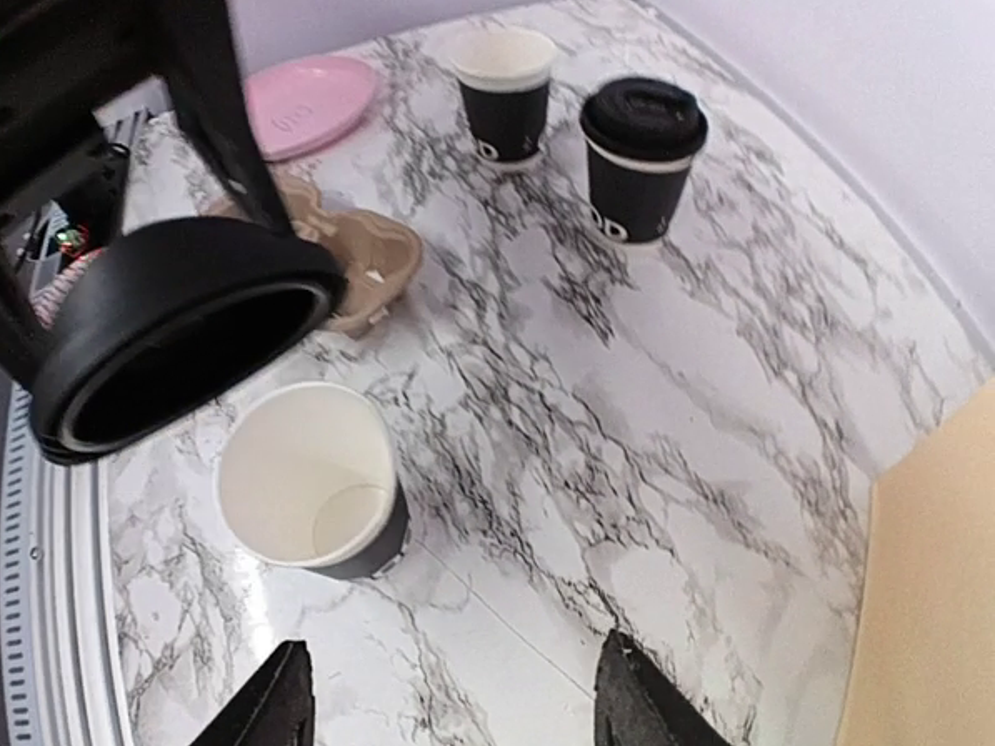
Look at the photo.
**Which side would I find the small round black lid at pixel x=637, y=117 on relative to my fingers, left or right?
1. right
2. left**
1

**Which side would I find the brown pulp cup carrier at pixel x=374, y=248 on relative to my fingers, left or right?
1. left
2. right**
1

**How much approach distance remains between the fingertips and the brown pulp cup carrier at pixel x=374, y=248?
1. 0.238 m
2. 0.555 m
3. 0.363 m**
3

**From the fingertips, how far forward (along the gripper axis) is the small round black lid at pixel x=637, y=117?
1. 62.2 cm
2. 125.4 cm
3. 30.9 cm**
3

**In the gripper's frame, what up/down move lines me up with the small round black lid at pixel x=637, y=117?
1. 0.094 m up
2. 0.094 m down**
1

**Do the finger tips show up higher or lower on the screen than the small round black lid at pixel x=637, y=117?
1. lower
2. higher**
1

